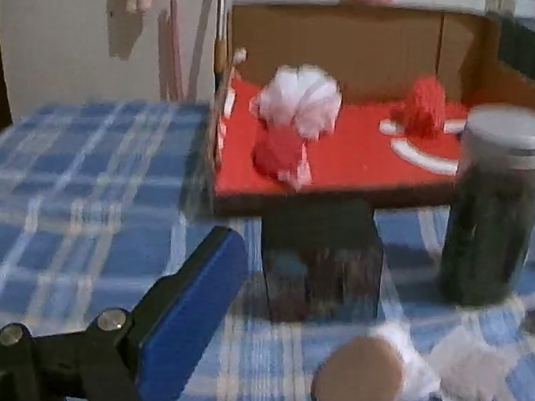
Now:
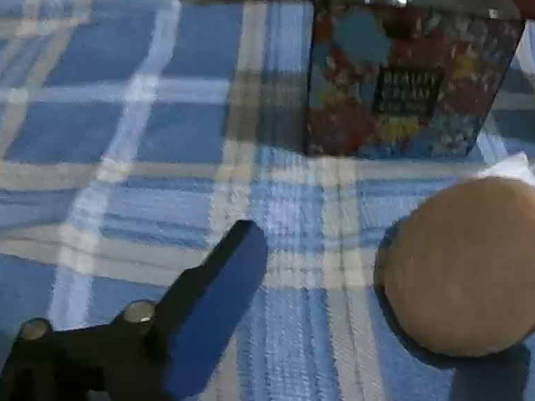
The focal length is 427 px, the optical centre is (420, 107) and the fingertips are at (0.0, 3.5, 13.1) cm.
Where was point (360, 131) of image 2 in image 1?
[301, 309]
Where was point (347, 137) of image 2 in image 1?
[294, 313]
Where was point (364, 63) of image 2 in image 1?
[294, 276]
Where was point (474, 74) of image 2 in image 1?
[361, 276]
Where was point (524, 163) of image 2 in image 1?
[398, 324]
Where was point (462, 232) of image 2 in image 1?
[350, 367]
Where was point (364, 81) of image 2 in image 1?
[296, 285]
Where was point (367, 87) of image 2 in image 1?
[299, 288]
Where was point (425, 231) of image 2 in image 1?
[334, 366]
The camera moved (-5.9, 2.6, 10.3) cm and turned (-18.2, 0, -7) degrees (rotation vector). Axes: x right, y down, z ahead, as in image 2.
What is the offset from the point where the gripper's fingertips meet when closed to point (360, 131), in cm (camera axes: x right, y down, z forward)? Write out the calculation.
Same point in image 1: (301, 309)
Lens distortion: too large to triangulate
Depth ~ 15.1 cm
Right of the camera = (x - centre x) * depth / focal length = (360 - 420) * 15.1 / 427 = -2.1 cm
Down from the camera = (y - centre y) * depth / focal length = (131 - 107) * 15.1 / 427 = 0.8 cm
Offset = (right, down, depth) - fingertips = (-2.1, 0.8, 15.1) - (0.0, 3.5, 13.1) = (-2.1, -2.7, 2.0) cm
Between the fingers? no
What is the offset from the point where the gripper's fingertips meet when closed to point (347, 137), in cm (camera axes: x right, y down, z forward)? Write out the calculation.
Same point in image 1: (294, 313)
Lens distortion: too large to triangulate
Depth ~ 15.2 cm
Right of the camera = (x - centre x) * depth / focal length = (347 - 420) * 15.2 / 427 = -2.6 cm
Down from the camera = (y - centre y) * depth / focal length = (137 - 107) * 15.2 / 427 = 1.1 cm
Offset = (right, down, depth) - fingertips = (-2.6, 1.1, 15.2) - (0.0, 3.5, 13.1) = (-2.6, -2.4, 2.1) cm
Between the fingers? no
